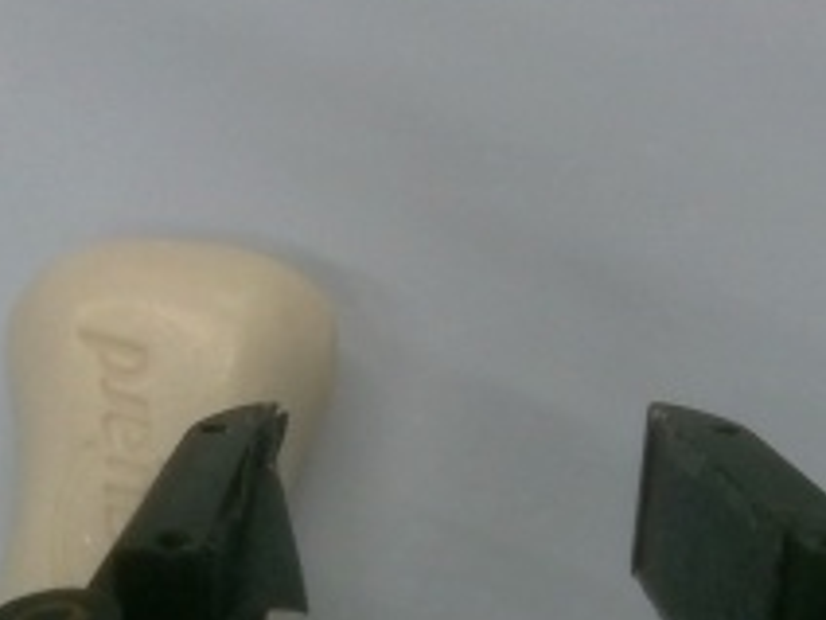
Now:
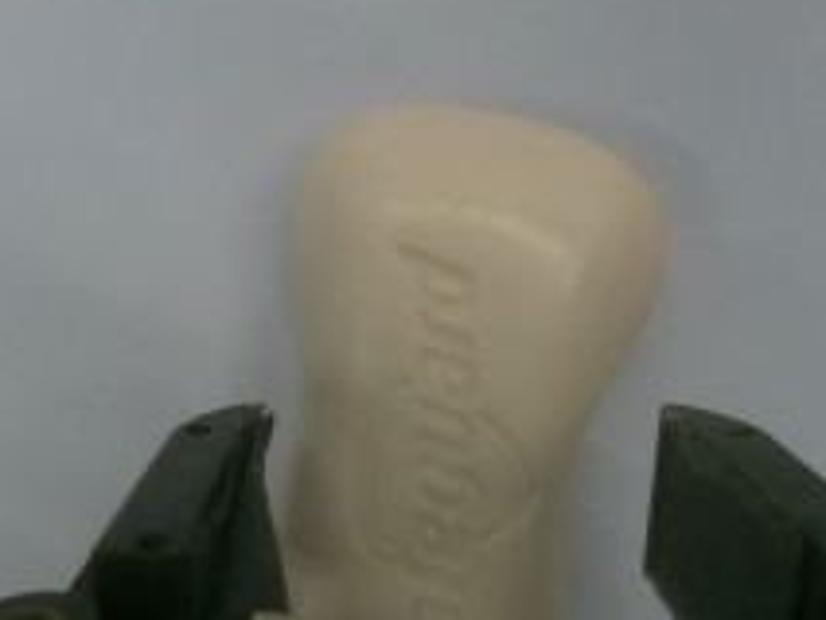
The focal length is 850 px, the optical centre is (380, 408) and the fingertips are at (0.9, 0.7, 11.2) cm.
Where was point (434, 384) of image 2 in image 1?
[116, 443]
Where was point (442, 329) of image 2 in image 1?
[120, 396]
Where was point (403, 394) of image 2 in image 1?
[89, 456]
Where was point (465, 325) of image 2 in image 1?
[141, 391]
